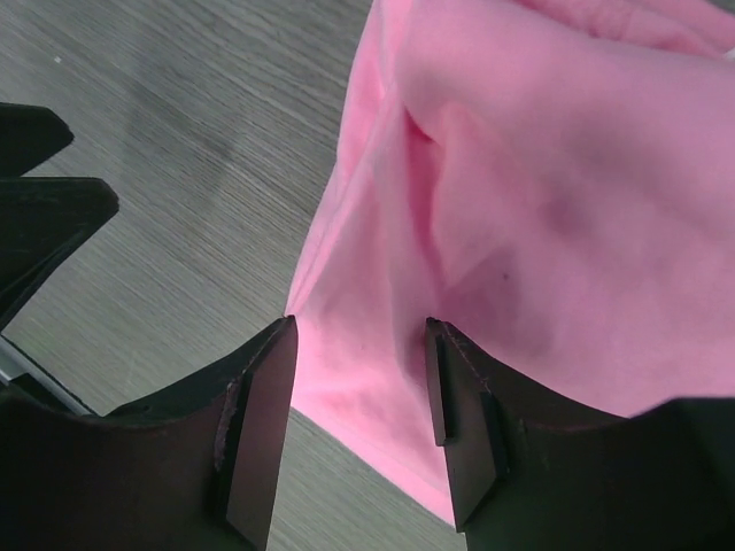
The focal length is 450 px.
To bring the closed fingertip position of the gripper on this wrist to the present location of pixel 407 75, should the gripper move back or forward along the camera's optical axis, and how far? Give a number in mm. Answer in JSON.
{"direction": "back", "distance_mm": 19}

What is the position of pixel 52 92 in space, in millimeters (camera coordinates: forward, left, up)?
(232, 165, 95)

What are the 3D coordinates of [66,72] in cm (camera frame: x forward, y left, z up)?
(22.4, 15.3, 10.2)

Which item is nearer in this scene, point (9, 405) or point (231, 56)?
point (9, 405)

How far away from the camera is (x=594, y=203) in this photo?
12.9 cm

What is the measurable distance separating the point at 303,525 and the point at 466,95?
0.846ft

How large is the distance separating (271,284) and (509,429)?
0.168m

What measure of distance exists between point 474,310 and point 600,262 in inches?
1.61

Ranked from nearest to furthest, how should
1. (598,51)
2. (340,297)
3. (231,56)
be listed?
(598,51), (340,297), (231,56)

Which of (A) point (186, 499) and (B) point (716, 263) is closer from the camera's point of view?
(A) point (186, 499)

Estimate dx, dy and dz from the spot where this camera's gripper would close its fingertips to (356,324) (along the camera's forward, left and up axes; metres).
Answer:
(0.013, 0.002, 0.000)

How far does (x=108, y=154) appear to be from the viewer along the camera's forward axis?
0.758 ft

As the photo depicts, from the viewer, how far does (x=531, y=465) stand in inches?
2.27

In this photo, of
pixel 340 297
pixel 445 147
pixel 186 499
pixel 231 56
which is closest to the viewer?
pixel 186 499

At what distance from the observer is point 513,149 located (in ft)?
0.424

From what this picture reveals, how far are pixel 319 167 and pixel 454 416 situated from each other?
12.1cm

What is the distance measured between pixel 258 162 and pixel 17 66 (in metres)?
0.152

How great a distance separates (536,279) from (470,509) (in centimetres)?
7.6

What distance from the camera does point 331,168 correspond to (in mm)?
187

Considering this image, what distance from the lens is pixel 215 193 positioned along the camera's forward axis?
0.701 ft

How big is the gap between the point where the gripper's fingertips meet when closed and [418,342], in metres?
0.022

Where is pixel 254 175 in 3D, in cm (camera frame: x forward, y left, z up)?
(20.2, 5.2, 4.5)

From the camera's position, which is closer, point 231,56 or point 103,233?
point 231,56

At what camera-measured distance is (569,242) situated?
5.33 inches

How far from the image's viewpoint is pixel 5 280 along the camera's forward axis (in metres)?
0.135

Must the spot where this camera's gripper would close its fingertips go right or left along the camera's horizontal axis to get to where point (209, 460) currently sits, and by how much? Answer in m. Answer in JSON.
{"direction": "left", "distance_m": 0.022}

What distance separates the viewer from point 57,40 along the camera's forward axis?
0.719 ft
